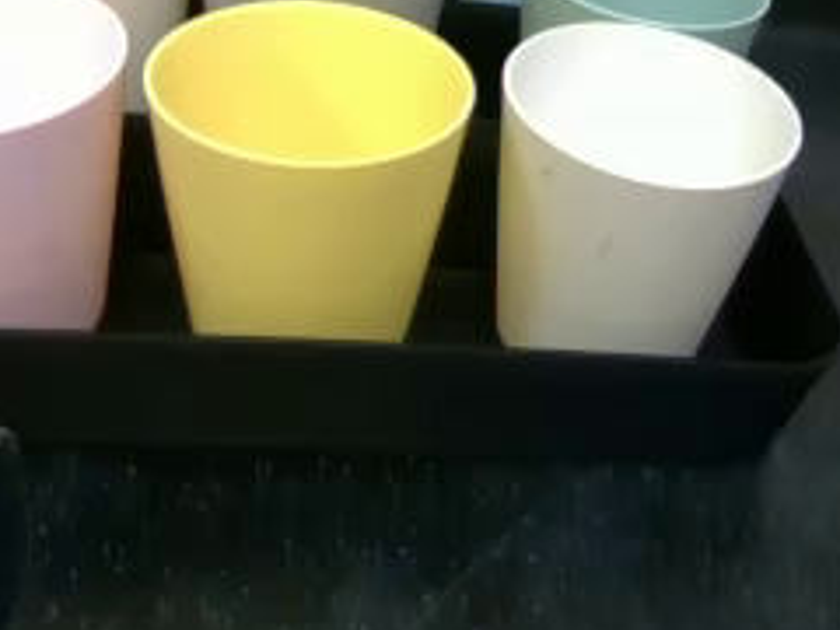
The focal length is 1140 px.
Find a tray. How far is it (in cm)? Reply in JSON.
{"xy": [134, 383], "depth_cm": 26.7}
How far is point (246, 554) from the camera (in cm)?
26.5
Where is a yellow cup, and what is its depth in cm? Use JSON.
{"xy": [306, 92], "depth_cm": 30.7}
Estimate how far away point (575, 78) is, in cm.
32.3
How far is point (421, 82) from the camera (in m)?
0.293
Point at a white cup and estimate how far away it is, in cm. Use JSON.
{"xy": [649, 96], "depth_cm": 32.5}
